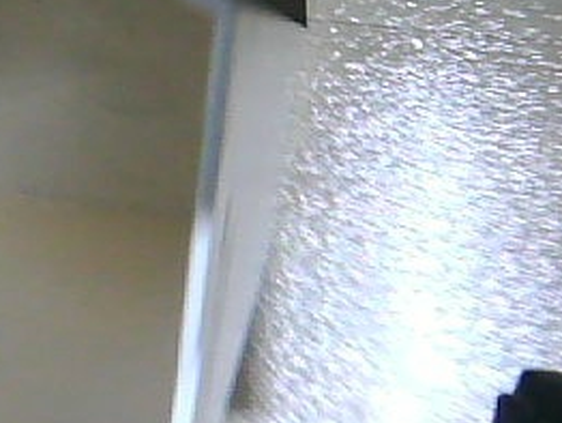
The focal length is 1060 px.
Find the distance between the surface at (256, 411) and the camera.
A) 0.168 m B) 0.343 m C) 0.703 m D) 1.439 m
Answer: C
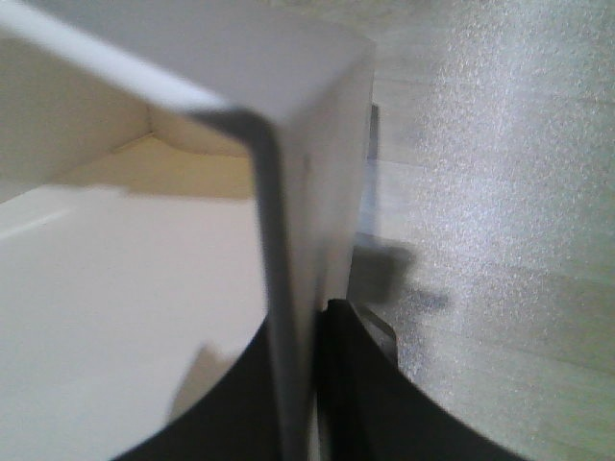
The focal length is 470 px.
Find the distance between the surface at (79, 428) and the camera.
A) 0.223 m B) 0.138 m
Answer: A
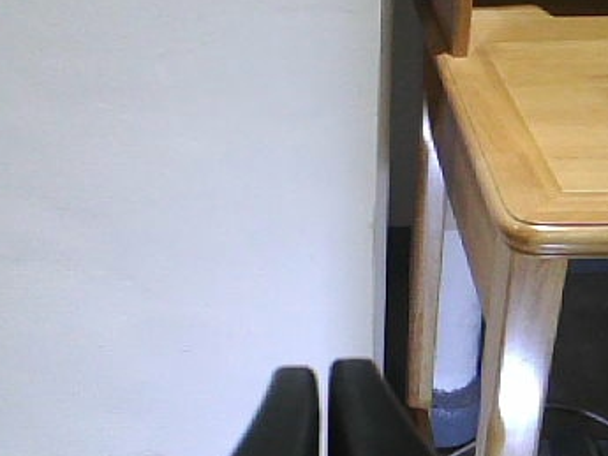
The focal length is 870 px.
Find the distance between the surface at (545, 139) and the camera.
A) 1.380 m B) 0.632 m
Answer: B
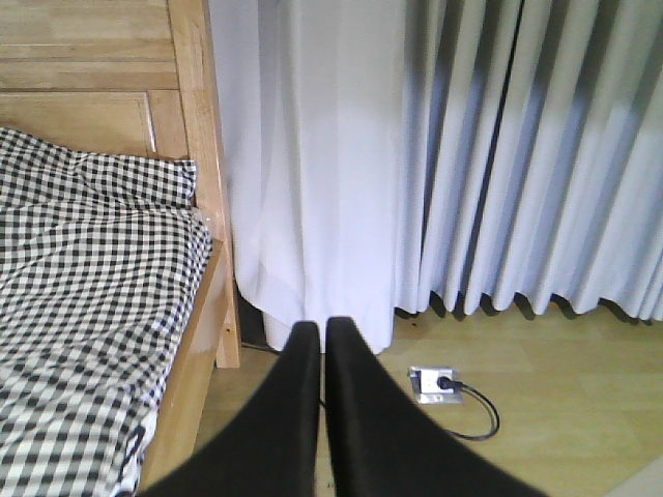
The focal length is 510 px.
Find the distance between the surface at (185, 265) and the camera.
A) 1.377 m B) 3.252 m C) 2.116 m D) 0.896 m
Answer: D
